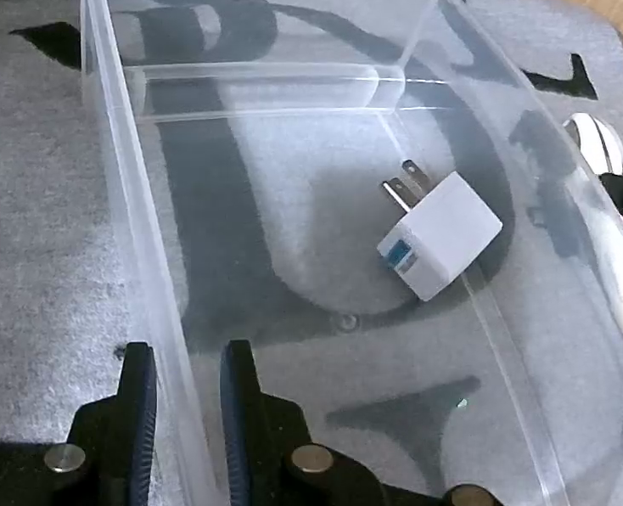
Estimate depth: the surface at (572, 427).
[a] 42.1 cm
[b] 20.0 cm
[b] 20.0 cm
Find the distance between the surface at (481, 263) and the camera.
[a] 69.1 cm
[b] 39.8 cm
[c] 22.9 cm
[c] 22.9 cm
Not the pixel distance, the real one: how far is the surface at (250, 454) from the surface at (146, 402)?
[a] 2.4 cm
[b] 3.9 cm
[a] 2.4 cm
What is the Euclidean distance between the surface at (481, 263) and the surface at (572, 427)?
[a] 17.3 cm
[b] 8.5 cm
[b] 8.5 cm
